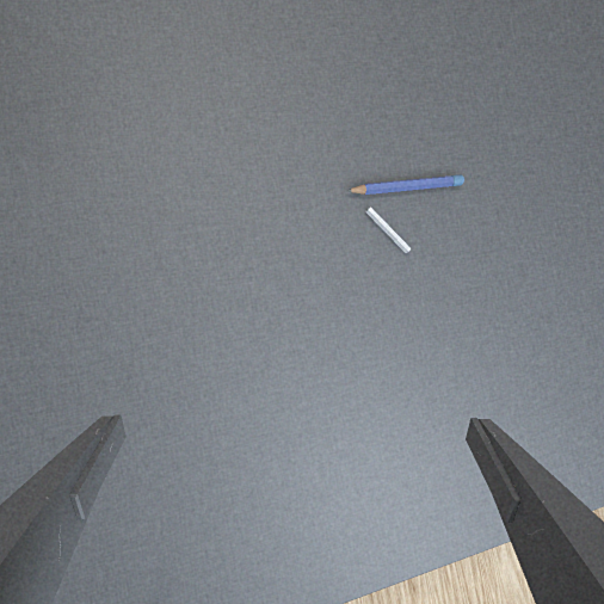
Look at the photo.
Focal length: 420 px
how far the pencil @ column 408, row 185 from the spot at pixel column 475, row 256
Give it in centimeters. 9.5 cm
What's the length of the vector from the spot at pixel column 556, row 278 to the spot at pixel column 444, row 289? Give it in centimeters. 12.7 cm
distance camera the pencil @ column 408, row 185
Give it in centimeters. 37.5 cm
please estimate depth for the spot at pixel column 444, row 289
Give it in centimeters. 38.6 cm
Determine whether the spot at pixel column 602, row 404 or the spot at pixel column 63, row 99 is closer to the camera. the spot at pixel column 63, row 99
